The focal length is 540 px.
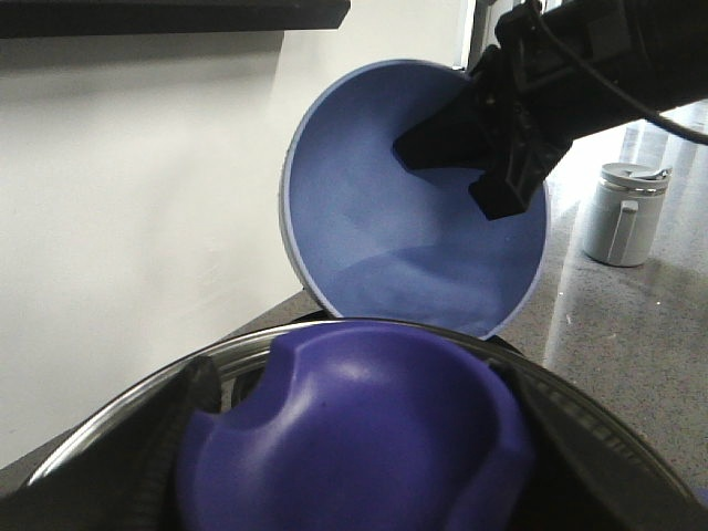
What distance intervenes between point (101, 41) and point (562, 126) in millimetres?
301

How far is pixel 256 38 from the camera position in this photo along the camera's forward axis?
48.3cm

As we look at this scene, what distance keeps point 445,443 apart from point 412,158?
0.255m

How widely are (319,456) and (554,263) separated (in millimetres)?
717

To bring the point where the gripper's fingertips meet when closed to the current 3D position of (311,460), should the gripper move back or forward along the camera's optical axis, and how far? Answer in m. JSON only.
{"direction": "back", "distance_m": 0.029}

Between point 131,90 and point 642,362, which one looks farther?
point 642,362

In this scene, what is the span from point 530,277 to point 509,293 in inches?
0.61

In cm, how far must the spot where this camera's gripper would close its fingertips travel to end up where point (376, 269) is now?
20.2

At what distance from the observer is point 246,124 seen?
50.1 cm

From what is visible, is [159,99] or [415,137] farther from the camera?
[159,99]

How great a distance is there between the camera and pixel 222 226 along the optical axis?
511 millimetres

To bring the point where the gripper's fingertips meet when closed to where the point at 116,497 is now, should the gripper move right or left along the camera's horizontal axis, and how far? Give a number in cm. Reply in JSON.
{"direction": "left", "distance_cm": 3.2}

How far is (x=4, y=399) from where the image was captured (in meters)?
0.386

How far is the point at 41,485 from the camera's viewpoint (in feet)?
0.227

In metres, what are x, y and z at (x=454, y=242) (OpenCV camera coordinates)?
(0.061, 0.000, 0.333)

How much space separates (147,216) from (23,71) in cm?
13.7

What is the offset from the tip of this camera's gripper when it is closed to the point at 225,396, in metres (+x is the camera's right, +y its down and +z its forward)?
(-0.045, 0.021, 0.077)

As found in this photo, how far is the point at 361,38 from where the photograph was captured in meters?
0.612

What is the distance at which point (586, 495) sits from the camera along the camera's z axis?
7.9 centimetres

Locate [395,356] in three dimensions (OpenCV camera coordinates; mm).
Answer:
(8, 21, 103)

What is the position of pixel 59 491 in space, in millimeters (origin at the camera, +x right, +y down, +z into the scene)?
(-36, 30, 66)

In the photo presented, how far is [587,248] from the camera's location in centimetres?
77.3

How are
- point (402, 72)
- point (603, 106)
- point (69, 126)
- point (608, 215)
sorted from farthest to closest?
point (608, 215)
point (69, 126)
point (402, 72)
point (603, 106)

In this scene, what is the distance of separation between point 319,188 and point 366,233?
0.134 feet

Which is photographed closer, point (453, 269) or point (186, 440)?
point (186, 440)

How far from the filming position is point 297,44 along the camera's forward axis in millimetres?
529

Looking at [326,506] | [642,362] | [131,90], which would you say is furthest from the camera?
[642,362]
